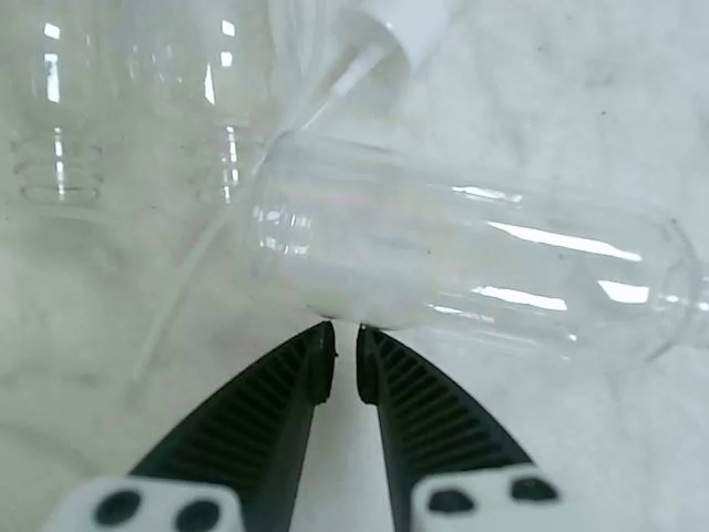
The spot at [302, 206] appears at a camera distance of 14.1 cm.
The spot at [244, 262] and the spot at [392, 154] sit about 5.2 cm from each other.
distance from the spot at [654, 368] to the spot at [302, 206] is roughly 10.6 cm
